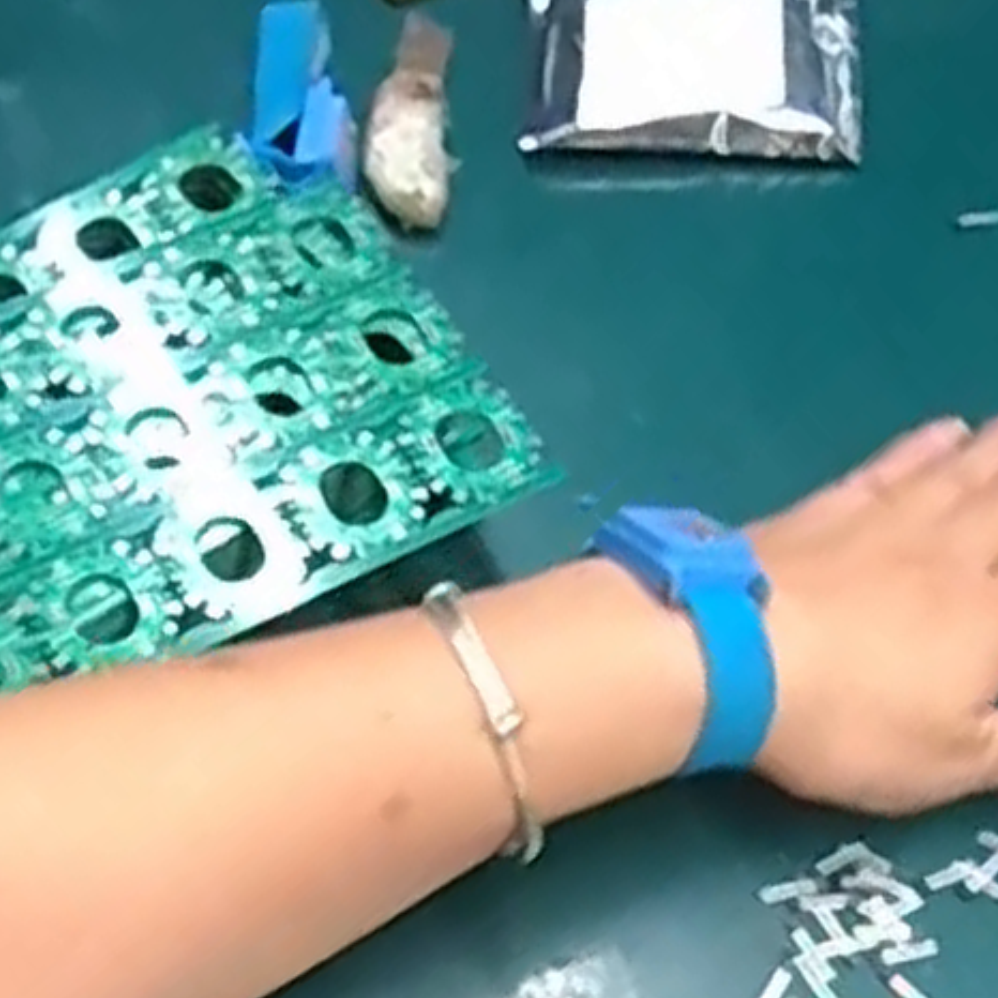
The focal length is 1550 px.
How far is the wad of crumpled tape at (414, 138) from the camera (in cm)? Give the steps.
Edge pixels: (411, 13), (411, 235)
Physical size ≈ 7.5 cm
Size in the image = 235 − 13 = 222 px
Distance from the camera = focal length × physical size ÷ size in the image = 1550 × 7.5 ÷ 222 = 52.4 cm
